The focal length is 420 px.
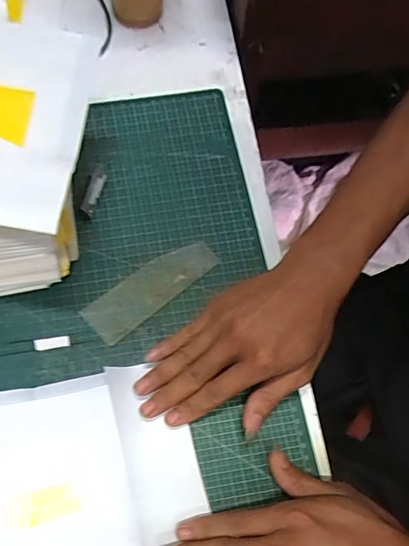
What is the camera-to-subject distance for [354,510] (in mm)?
256

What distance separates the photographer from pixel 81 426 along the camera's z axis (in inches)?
11.57

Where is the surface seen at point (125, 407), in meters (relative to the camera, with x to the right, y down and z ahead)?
(-0.063, 0.108, 0.315)

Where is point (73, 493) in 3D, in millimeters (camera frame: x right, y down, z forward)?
(-97, 161, 270)

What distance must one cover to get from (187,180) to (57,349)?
19.9cm

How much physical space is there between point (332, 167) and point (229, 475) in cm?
119.4

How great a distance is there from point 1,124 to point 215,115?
0.21 metres

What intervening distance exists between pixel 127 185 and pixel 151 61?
5.89 inches

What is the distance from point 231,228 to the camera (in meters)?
0.42

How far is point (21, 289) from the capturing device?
359 mm

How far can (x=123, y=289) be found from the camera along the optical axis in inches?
14.71

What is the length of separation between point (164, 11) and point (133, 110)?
0.13 metres

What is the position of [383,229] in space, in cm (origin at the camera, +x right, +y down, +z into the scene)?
(13.3, -2.2, 36.3)

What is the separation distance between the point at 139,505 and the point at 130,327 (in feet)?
0.48

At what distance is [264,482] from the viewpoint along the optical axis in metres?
0.30

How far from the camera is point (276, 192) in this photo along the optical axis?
49.62 inches

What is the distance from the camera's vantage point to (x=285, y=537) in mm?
247

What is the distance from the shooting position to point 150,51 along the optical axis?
20.64 inches
